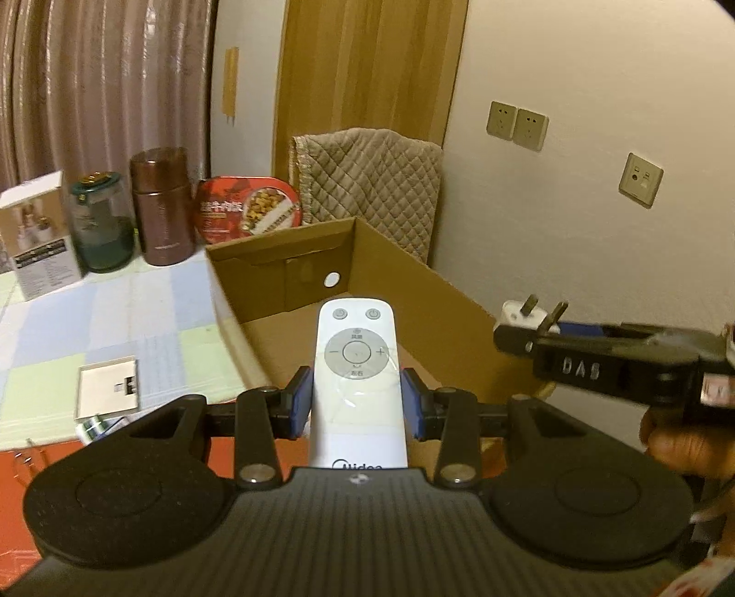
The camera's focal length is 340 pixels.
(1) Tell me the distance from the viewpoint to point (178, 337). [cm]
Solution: 41.4
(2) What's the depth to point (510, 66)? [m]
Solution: 0.648
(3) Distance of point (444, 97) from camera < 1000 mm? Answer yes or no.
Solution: Yes
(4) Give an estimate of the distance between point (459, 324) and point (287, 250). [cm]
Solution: 22.6
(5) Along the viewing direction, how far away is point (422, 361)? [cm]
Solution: 42.6
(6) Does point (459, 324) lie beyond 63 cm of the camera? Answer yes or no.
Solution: No
